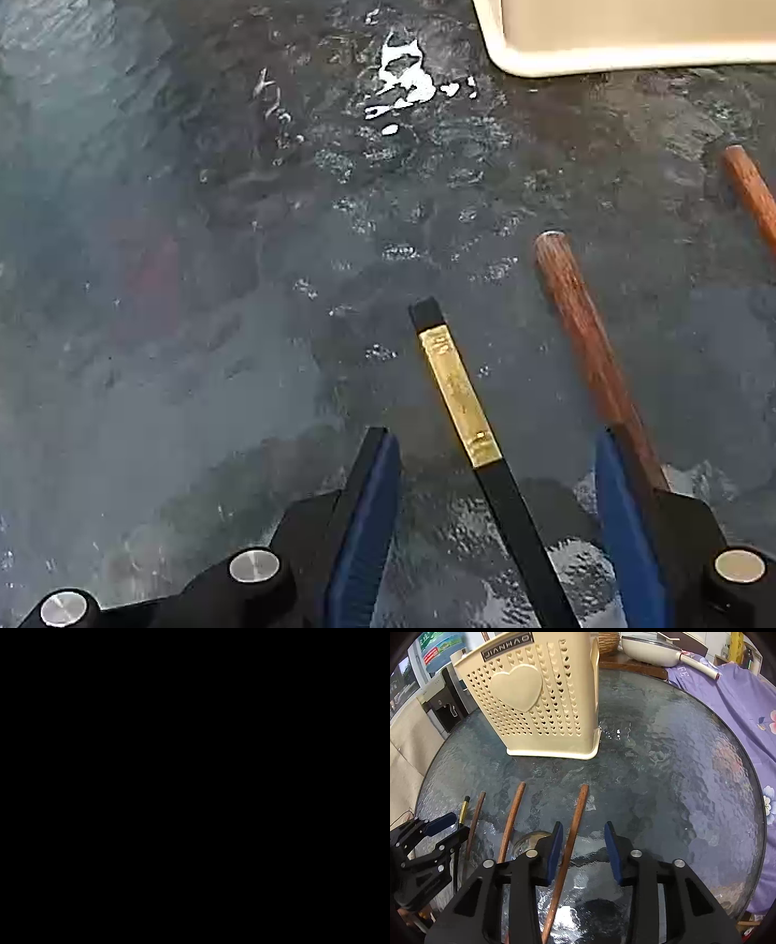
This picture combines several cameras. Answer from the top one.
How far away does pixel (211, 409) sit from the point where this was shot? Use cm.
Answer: 14.7cm
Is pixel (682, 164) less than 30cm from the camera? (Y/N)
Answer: Y
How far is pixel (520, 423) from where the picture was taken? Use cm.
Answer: 13.5cm
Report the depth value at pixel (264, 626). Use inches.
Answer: 3.0in
